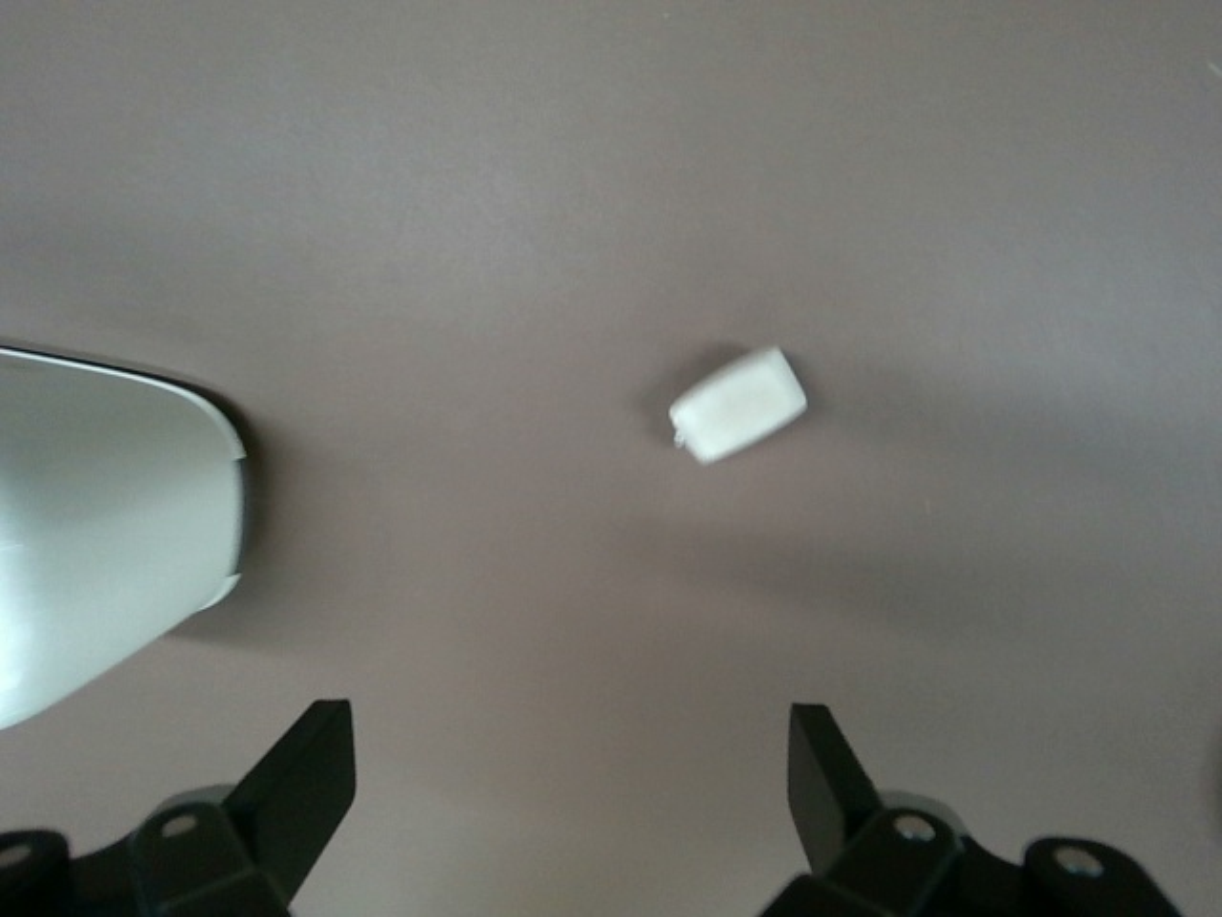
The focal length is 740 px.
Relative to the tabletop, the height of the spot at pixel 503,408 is 0 mm.
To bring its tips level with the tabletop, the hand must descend 247 mm.
